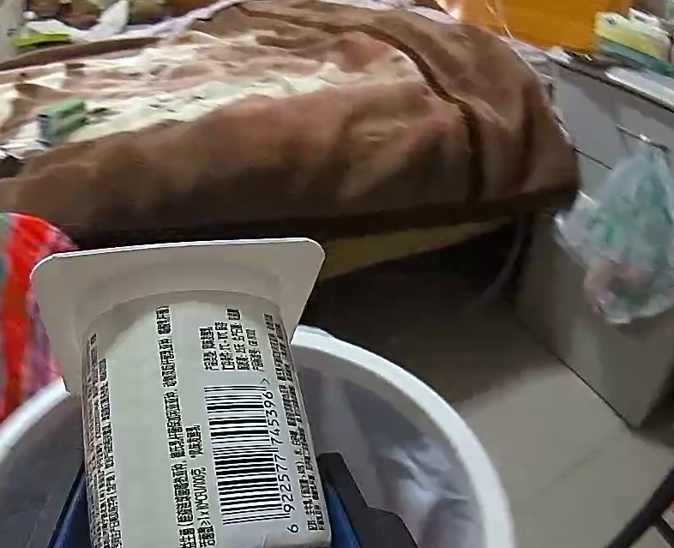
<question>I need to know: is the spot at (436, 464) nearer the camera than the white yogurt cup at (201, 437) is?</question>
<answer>No.</answer>
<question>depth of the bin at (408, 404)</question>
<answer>The bin at (408, 404) sits about 24.1 cm away.</answer>
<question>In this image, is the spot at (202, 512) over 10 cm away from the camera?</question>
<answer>No.</answer>
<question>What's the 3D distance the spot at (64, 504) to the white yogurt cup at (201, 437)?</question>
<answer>Around 3.0 cm, point to point.</answer>
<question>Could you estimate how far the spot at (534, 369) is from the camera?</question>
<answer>Somewhere near 97.4 cm.</answer>
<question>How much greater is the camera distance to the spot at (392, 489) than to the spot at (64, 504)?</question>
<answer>Approximately 18.3 cm.</answer>
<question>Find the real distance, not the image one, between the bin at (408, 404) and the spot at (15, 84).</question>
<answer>They're about 124.9 cm apart.</answer>
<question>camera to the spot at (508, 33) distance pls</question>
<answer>The spot at (508, 33) sits about 121.8 cm away.</answer>
